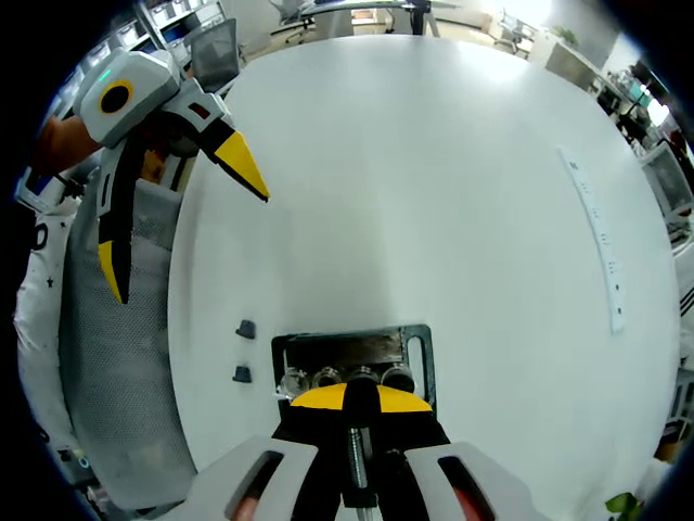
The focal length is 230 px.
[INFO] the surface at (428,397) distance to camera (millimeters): 168
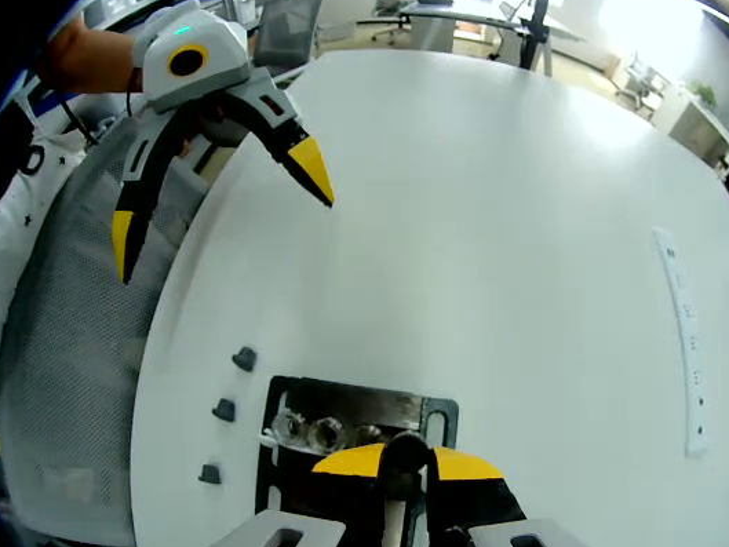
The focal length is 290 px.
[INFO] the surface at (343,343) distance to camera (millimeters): 213
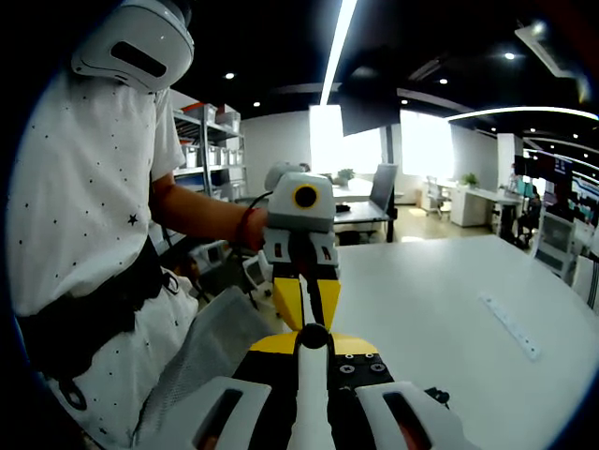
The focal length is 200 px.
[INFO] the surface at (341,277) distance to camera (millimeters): 619
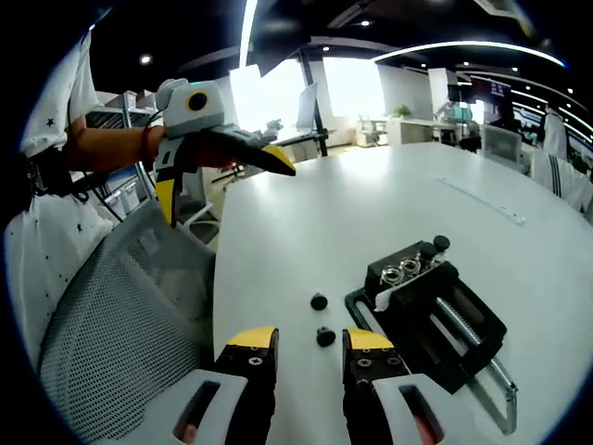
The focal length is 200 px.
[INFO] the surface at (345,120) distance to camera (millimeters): 4190
